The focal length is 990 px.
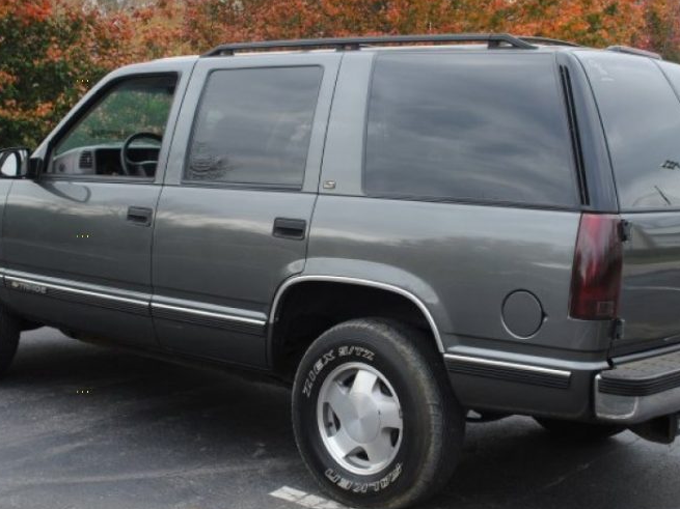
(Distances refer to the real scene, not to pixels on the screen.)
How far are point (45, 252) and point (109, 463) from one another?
1.44 meters

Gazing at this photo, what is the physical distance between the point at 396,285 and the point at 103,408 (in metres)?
2.51

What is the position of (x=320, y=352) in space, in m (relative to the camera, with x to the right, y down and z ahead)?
(-0.09, 0.44, 4.41)

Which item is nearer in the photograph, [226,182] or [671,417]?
[671,417]

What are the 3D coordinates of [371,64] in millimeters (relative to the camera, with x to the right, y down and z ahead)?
(143, -872, 4541)

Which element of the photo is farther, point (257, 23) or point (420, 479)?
point (257, 23)

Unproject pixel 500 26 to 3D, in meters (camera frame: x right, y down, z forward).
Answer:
(2.90, -4.12, 17.77)

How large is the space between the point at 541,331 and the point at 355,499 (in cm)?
118

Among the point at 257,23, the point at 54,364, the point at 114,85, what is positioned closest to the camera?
the point at 114,85

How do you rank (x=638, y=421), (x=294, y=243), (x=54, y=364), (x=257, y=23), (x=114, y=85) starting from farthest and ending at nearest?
(x=257, y=23) > (x=54, y=364) > (x=114, y=85) > (x=294, y=243) > (x=638, y=421)

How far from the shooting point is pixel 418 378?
160 inches

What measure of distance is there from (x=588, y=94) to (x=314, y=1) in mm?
14994

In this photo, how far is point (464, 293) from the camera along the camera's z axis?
3944mm

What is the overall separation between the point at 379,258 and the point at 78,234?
6.84 feet

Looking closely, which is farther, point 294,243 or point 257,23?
point 257,23

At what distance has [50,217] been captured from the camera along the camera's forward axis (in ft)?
18.7

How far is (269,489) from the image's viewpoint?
4591 mm

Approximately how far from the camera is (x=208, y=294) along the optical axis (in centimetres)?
489

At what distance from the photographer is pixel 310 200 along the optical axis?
14.8ft

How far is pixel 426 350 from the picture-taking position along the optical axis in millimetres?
4187

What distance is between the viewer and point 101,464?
4.88 meters

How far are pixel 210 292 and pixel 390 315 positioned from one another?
98cm

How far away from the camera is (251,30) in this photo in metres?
18.7
